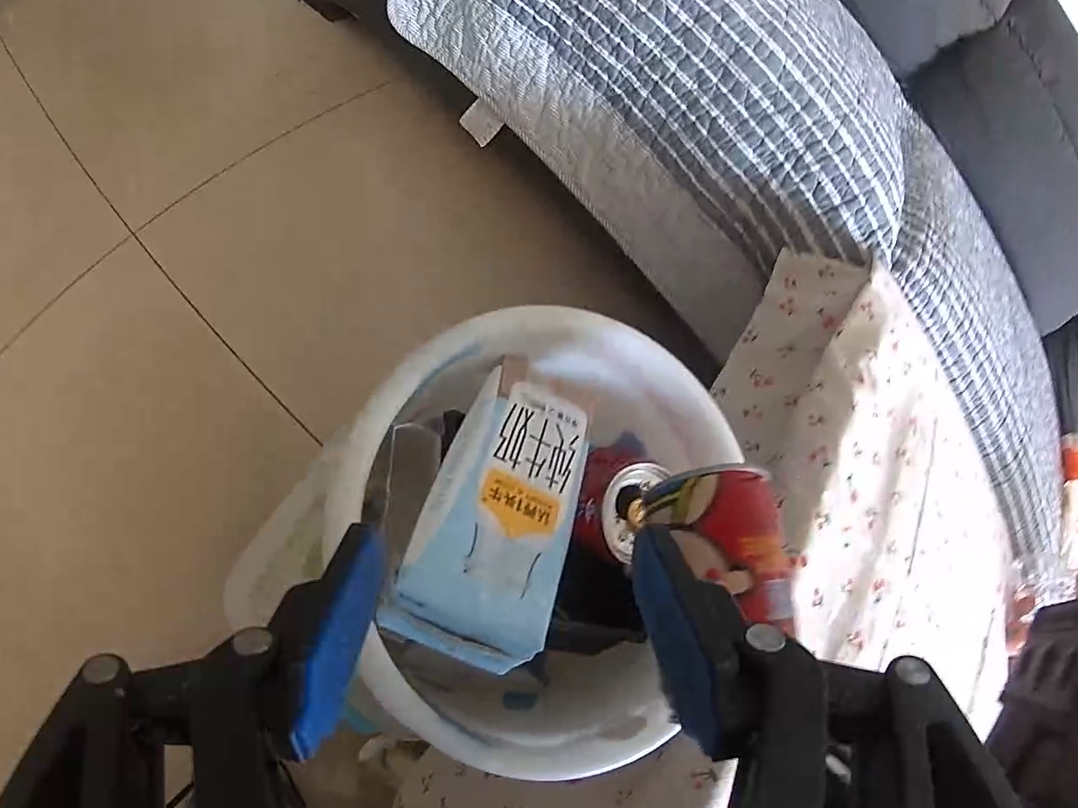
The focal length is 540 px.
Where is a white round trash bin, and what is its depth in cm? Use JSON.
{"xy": [600, 713], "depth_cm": 19.9}
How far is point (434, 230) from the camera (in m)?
0.553
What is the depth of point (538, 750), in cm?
16.3
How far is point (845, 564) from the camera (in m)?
0.253
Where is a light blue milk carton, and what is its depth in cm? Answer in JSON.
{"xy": [483, 559], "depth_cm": 16.5}
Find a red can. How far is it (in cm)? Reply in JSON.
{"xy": [721, 520], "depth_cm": 16.4}
